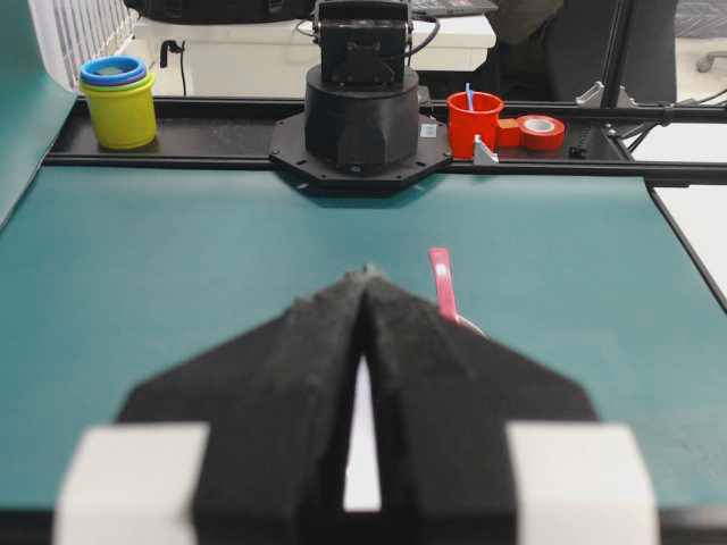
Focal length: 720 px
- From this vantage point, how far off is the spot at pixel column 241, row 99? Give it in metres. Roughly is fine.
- About 0.97 m.
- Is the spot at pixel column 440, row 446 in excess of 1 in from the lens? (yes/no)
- Yes.
